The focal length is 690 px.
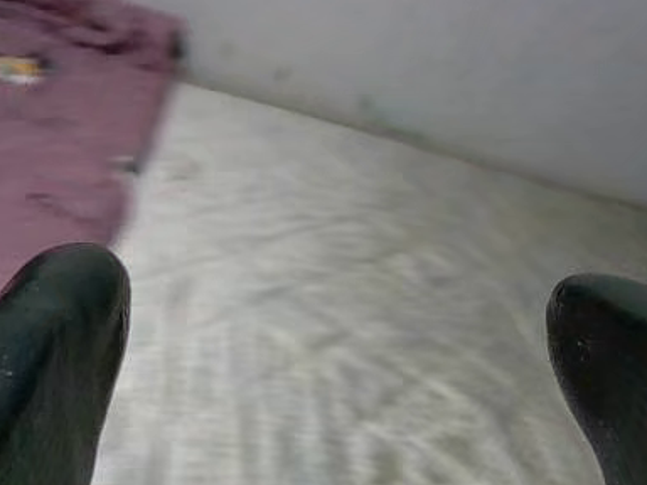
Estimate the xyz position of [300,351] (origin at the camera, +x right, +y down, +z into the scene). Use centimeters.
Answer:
(-2.5, 11.7, 73.7)

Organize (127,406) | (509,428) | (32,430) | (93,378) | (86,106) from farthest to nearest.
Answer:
(86,106) > (509,428) > (127,406) > (93,378) > (32,430)

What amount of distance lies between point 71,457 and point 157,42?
1.232 meters

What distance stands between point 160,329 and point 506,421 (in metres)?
0.383

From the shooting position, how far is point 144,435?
1.878 ft

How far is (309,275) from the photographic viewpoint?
87.5cm

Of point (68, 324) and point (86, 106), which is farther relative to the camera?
point (86, 106)

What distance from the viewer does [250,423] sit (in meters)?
0.623

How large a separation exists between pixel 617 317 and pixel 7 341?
0.071 metres

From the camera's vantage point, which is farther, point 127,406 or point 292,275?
point 292,275

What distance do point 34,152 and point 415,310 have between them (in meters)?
0.529

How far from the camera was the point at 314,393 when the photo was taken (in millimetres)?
687

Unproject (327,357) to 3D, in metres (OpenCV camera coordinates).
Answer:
(0.004, 0.125, 0.743)

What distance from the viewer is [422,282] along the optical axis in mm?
955

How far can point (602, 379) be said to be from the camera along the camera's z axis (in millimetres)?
90

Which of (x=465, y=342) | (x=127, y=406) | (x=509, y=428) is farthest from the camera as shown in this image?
(x=465, y=342)

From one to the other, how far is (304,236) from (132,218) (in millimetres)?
237

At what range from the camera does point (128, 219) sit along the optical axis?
33.49 inches

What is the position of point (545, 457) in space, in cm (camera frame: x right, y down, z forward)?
(22.9, 22.3, 71.7)

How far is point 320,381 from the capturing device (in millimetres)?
707

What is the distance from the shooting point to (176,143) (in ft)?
3.563

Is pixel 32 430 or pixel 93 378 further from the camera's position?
pixel 93 378

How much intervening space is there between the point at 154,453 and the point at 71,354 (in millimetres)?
521
